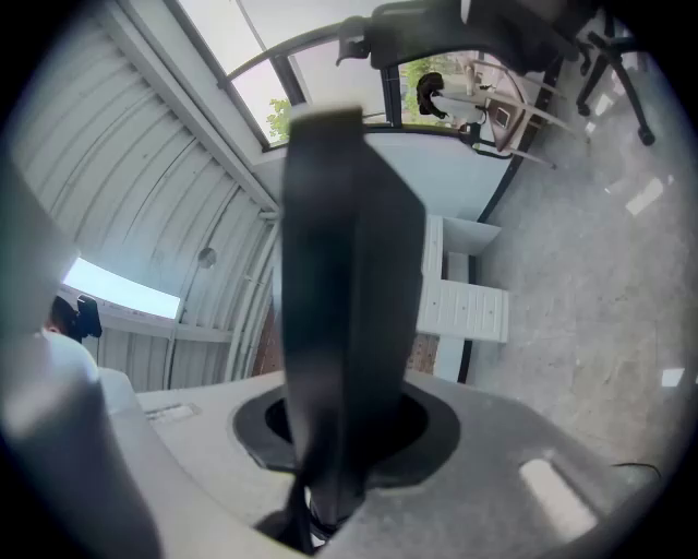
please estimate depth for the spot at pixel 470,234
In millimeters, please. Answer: Roughly 1357 mm from the viewpoint.
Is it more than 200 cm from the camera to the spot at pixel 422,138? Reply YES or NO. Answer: NO
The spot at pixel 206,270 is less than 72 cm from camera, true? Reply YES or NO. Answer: NO
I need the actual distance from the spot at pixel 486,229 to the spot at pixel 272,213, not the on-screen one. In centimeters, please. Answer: It's about 255.6 cm.
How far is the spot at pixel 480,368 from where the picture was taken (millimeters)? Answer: Its depth is about 1137 mm.
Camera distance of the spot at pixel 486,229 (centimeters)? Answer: Maybe 121.6 cm.
